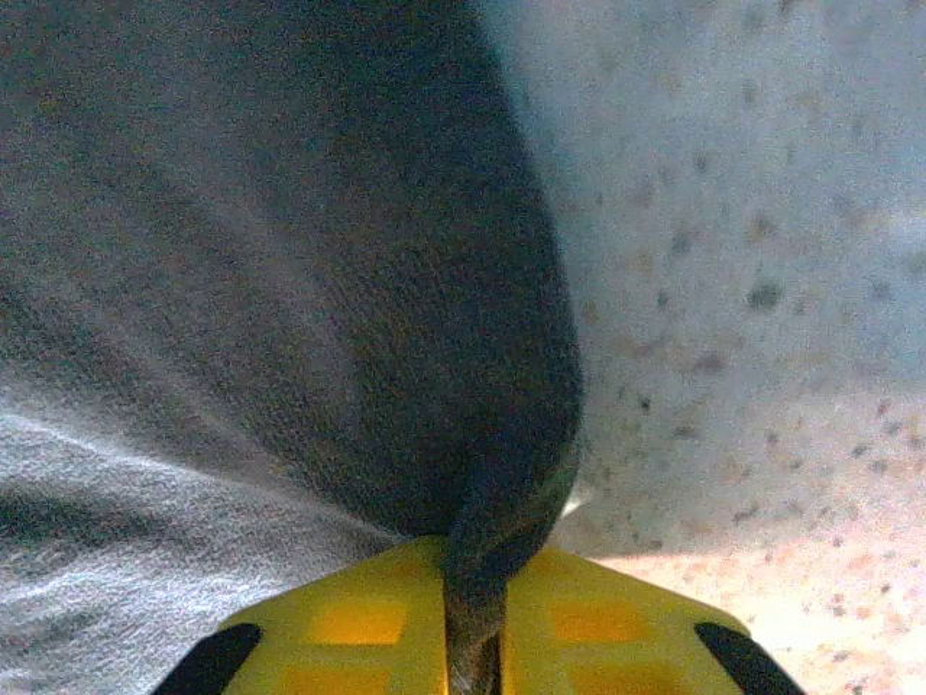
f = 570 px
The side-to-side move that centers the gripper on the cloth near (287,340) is 0.9 inches left.
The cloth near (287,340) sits 2.7 inches from the camera.
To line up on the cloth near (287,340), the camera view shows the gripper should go up.
